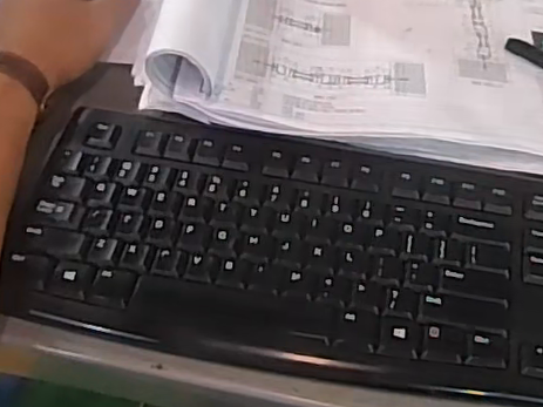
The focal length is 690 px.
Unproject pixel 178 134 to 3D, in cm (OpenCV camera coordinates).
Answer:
(-5.9, -4.5, 45.5)

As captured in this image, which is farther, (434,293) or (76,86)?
(76,86)

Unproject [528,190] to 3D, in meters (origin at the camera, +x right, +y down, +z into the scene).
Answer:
(0.160, -0.008, 0.418)

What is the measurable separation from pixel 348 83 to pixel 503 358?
20.7cm

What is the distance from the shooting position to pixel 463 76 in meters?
0.466

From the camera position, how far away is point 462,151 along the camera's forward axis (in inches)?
17.22

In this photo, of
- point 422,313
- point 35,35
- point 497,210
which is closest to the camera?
point 422,313

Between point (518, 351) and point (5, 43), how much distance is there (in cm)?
38.0

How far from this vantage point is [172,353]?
0.381 metres

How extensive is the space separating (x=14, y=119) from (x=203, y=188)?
11.8 cm

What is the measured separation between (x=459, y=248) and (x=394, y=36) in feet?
0.591

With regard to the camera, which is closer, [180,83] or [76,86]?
[180,83]

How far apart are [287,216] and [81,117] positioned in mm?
162

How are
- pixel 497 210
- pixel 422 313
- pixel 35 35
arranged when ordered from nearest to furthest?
pixel 422 313 → pixel 497 210 → pixel 35 35

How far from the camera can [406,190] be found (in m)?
0.421

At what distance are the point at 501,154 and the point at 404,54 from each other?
105 millimetres

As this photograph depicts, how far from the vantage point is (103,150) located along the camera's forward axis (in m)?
0.447

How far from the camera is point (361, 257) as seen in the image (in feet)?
1.297

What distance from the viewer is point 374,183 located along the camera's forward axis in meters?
0.425

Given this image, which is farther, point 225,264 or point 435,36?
point 435,36

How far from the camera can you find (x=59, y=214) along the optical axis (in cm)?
41.9

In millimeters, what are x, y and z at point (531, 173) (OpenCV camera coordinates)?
(167, -20, 431)

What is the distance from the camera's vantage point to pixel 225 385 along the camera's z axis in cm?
37.5
